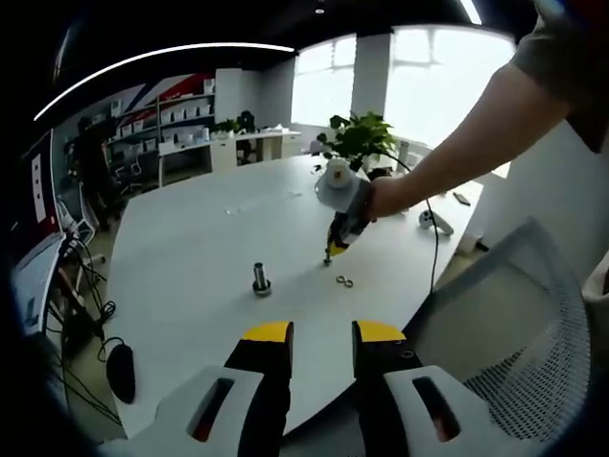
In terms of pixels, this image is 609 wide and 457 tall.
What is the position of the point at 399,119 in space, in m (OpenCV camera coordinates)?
(1.315, -1.560, 2.361)

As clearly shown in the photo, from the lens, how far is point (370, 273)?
1.357 feet

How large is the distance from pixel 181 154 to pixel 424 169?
5.22m

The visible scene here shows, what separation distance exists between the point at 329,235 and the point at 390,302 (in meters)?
0.18

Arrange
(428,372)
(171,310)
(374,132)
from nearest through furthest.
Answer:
(428,372) → (171,310) → (374,132)

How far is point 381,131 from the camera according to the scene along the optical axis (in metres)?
0.93

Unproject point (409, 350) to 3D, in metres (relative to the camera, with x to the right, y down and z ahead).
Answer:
(0.045, 0.054, 0.069)

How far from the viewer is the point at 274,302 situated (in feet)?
1.13

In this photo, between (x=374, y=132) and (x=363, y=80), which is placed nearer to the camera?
(x=374, y=132)

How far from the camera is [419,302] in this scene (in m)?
0.33

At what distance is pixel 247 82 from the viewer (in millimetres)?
4652

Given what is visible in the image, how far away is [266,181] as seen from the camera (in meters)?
0.90

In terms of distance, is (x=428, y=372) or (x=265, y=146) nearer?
(x=428, y=372)

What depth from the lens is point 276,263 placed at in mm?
437

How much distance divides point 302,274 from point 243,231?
22.8 cm

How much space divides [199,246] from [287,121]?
15.723 feet

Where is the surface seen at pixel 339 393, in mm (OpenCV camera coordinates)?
(43, 222, 206)

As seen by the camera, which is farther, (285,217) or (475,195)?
(475,195)

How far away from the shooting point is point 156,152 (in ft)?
12.23

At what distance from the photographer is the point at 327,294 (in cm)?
36.4

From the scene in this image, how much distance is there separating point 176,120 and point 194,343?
18.897 ft

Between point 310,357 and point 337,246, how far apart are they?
20.4 cm

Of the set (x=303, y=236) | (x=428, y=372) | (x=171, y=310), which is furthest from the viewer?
(x=303, y=236)
